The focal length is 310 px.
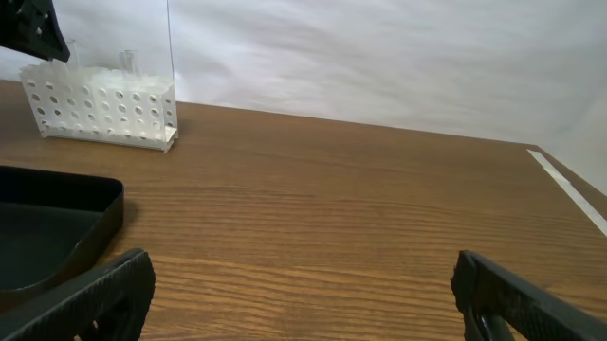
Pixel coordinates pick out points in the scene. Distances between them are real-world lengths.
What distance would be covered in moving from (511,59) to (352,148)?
1.115ft

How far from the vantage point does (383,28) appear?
534mm

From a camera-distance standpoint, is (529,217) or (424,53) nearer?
(529,217)

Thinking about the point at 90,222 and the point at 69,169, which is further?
the point at 69,169

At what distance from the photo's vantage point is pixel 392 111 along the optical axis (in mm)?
623

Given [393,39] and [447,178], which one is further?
[393,39]

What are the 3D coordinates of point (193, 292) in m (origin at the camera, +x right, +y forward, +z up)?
(-0.095, 0.272, -0.104)

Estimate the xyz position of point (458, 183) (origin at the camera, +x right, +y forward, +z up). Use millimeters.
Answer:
(250, 493, -15)

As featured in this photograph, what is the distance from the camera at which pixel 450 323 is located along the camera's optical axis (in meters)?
0.280

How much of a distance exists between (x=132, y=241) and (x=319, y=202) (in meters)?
0.215

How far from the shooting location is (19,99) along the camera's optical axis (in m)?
0.521

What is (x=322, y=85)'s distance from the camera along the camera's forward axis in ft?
1.951

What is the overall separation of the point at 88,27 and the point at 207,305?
541 mm

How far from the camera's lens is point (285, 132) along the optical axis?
55.6 centimetres

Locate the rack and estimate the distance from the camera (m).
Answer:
(100,109), 0.419 m

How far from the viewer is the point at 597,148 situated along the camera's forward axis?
61.7 cm

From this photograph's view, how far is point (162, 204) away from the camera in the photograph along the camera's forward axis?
14.16 inches

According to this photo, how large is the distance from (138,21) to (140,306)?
581mm
